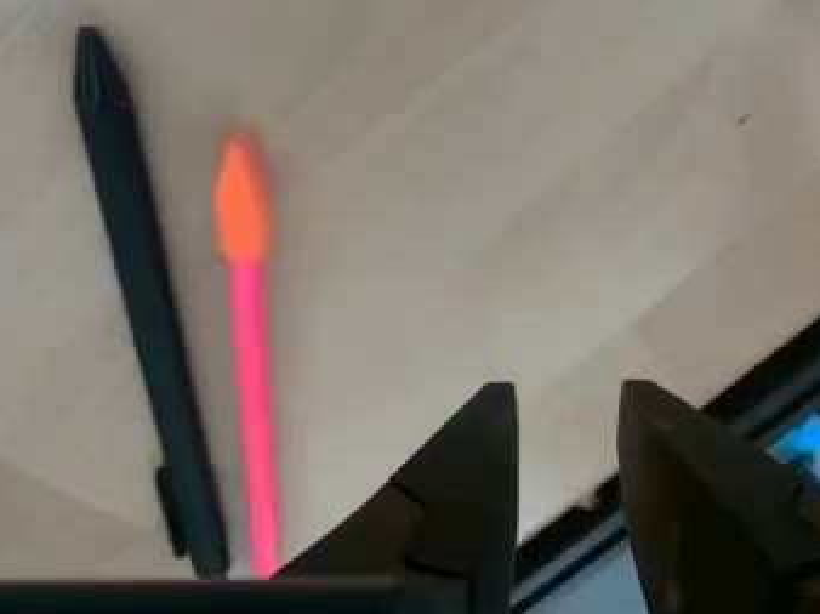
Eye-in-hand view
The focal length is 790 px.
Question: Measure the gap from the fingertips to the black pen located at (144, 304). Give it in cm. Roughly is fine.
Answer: 10 cm

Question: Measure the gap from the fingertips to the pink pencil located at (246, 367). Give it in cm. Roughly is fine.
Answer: 10 cm

